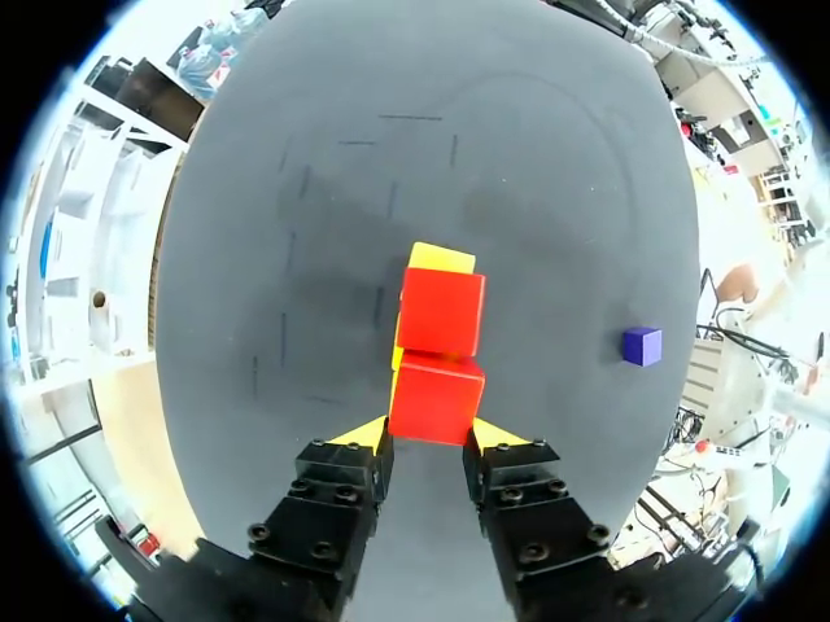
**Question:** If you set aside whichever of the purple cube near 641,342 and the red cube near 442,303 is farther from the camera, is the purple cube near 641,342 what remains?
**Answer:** no

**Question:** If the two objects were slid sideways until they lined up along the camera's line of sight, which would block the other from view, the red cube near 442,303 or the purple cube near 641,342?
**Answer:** the red cube

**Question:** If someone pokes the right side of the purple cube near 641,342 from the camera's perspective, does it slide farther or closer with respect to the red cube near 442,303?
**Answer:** closer

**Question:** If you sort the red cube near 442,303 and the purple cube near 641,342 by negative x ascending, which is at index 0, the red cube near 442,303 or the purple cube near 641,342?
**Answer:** the purple cube

